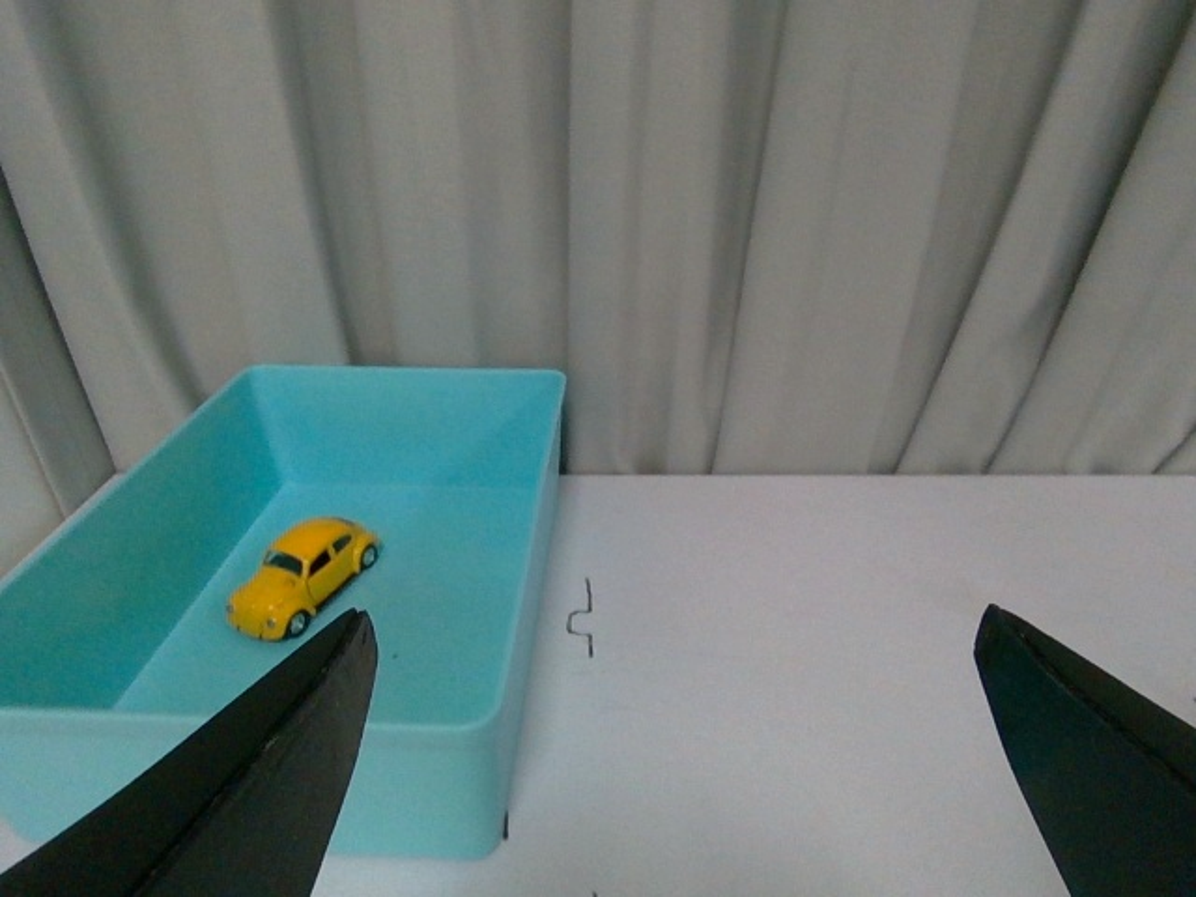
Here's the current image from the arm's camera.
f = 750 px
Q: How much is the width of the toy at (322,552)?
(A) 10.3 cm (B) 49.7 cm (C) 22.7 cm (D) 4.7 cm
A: D
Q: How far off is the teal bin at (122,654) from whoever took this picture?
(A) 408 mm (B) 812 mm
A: A
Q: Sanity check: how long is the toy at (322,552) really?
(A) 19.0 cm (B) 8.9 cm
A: B
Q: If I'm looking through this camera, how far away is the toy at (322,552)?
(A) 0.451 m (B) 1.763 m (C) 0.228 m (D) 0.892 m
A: A
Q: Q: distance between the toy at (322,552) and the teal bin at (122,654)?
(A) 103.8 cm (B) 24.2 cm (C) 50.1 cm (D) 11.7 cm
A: D
